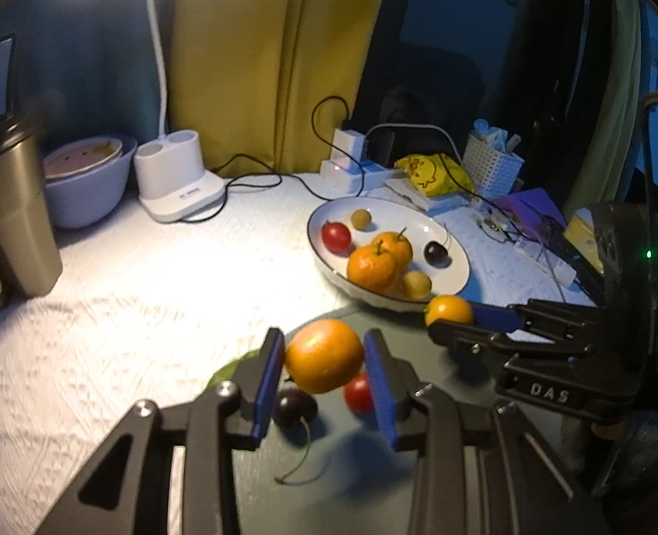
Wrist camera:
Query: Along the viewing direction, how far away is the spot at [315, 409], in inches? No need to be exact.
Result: 6 inches, roughly.
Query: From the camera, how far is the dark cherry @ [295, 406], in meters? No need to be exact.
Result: The camera is 0.14 meters from the dark cherry @ [295, 406].
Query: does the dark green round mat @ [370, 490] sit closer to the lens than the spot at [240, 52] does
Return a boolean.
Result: True
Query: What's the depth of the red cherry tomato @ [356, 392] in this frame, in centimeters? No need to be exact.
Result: It's about 16 centimeters away.
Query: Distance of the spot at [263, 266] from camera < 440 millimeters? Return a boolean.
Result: True
